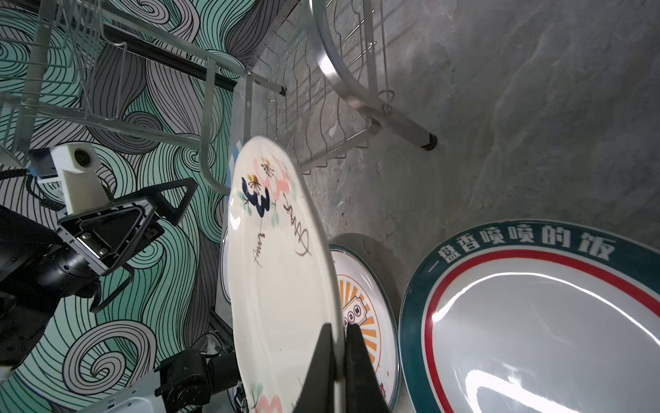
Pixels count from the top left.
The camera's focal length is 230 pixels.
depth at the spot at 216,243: 798 mm
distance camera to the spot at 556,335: 158 mm
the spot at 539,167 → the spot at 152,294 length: 904 mm
